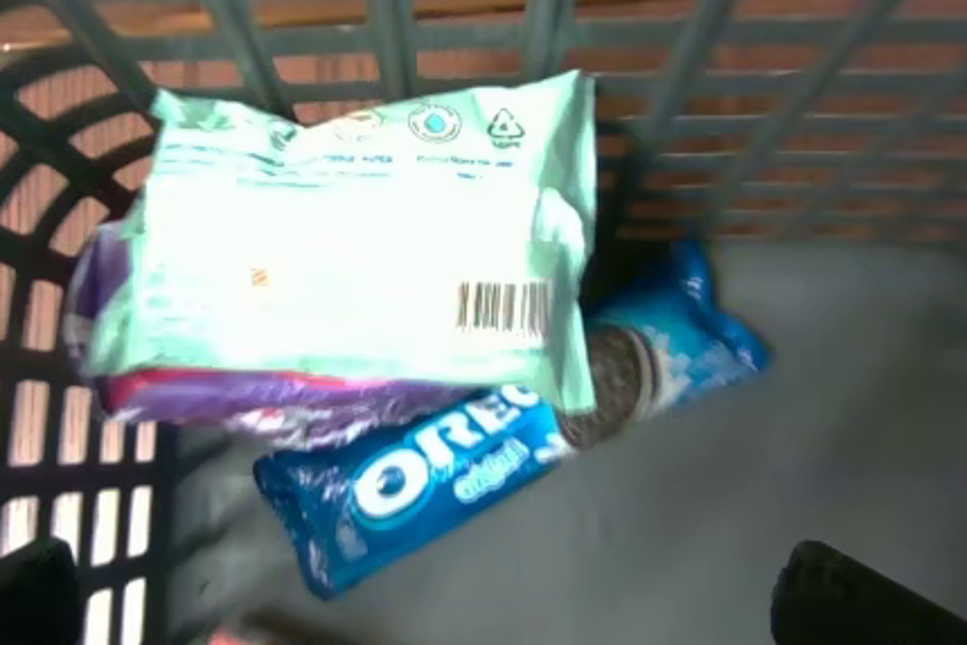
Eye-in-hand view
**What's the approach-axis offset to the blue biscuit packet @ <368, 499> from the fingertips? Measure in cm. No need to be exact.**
about 15 cm

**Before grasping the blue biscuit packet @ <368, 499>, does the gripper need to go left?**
yes

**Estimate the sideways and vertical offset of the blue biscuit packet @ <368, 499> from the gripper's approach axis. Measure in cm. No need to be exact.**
2 cm left; 11 cm down

